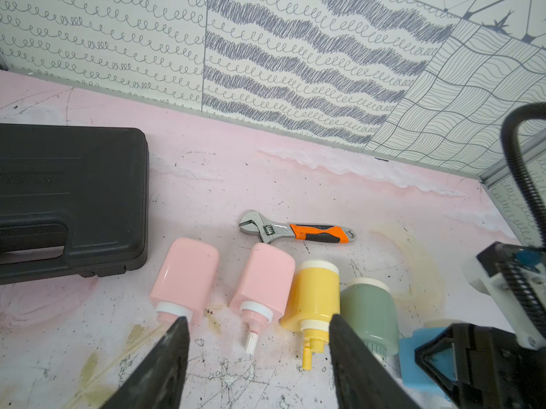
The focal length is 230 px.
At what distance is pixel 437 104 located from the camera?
51.7cm

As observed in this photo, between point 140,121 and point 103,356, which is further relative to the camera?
point 140,121

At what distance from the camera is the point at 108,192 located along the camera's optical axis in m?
0.26

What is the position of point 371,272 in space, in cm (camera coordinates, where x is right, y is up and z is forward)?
(15.9, -10.3, 38.8)

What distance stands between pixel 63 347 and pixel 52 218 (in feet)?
0.41

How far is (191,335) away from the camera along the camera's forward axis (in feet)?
0.87

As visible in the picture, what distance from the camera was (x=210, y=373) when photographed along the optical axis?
0.828ft

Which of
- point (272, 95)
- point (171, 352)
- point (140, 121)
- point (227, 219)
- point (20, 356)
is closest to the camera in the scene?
point (171, 352)

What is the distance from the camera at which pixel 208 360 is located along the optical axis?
0.26 m

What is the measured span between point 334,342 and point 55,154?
1.152 ft

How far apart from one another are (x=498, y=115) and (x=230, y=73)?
60.3cm

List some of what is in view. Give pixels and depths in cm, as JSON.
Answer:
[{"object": "orange-handled wrench", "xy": [293, 229], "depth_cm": 37.2}]

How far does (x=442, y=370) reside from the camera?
0.25m

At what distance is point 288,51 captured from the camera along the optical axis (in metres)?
0.42

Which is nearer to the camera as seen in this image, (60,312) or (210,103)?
(60,312)

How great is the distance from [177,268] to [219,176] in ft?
0.67

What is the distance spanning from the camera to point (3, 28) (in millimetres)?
369

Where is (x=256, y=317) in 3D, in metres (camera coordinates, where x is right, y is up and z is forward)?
(-0.017, -0.105, 0.231)
